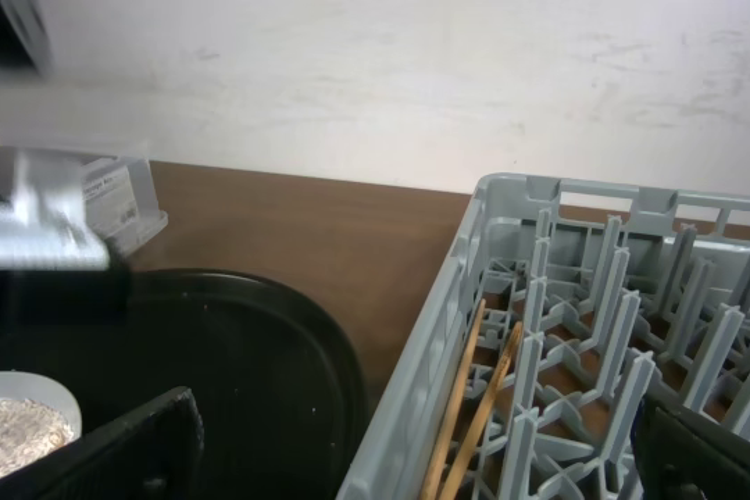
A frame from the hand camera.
For the hand to aim right at the wooden chopstick near (467, 446), up or down according to its camera?
=> down
Ignoring left-right and up-down, how far ahead of the fingers along the gripper's axis is the wooden chopstick near (467, 446), in centimeters?
=> about 11.3 cm
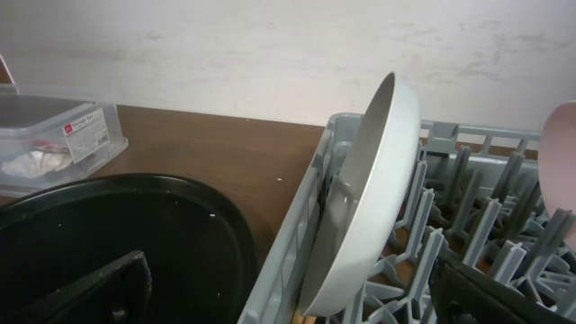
Ignoring left-right and up-down, how far ahead of the fingers along the gripper's axis is the plate near (369, 187), in centimeters?
=> about 5.4 cm
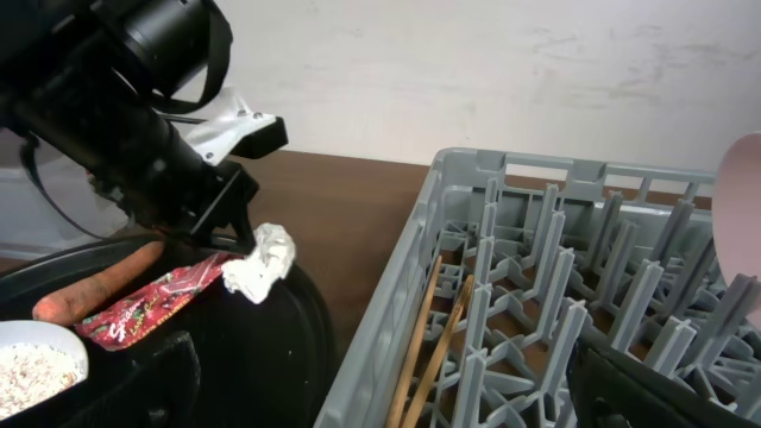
Ignoring left-right and up-down, how far ahead of the fingers along the gripper's axis is the wooden chopstick near (406, 378), in centimeters?
=> about 11.5 cm
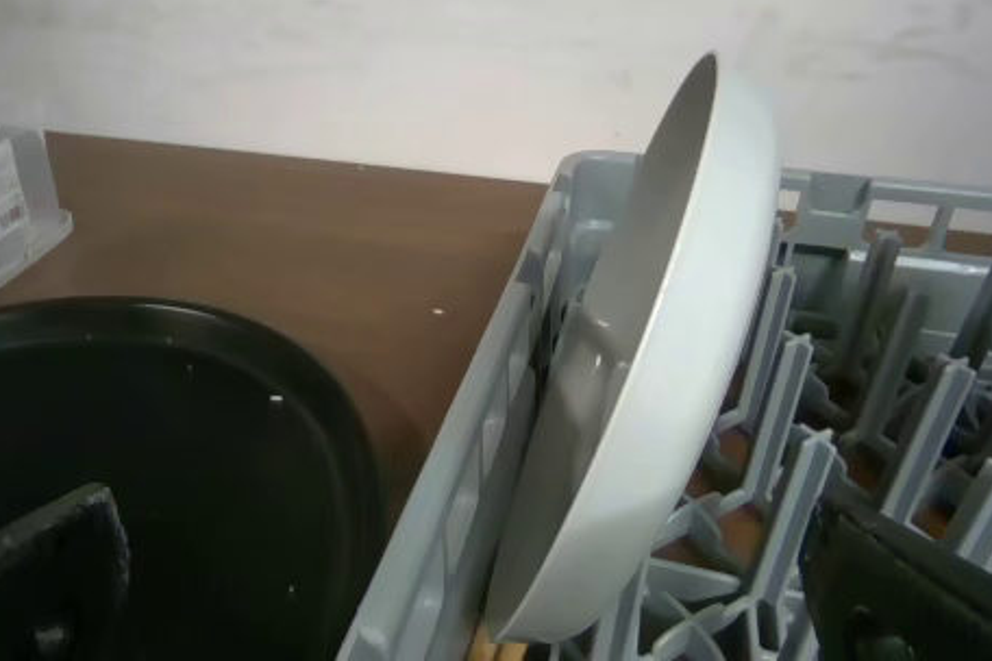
Ignoring left-right and up-down, how far ahead of the fingers along the gripper's axis is the plate near (660, 320), in centimeters?
=> about 5.4 cm
